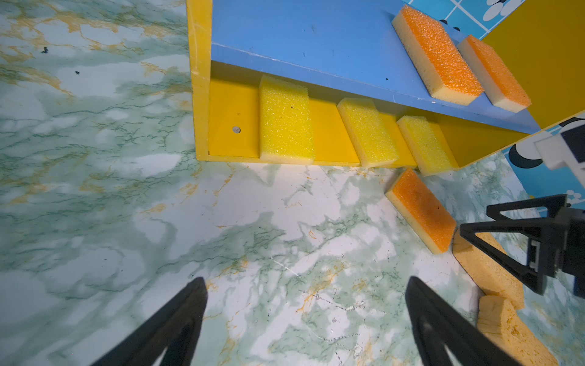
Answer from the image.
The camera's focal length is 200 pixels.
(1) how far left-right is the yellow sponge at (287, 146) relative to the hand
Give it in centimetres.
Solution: left by 2 centimetres
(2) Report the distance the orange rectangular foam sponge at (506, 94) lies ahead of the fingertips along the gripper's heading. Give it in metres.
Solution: 0.23 metres
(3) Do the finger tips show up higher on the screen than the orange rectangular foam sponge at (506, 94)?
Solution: no
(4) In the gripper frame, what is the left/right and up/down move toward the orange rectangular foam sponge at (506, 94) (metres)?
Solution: right by 0.28 metres / up by 0.05 metres
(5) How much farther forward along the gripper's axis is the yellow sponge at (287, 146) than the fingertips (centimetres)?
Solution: 18 centimetres
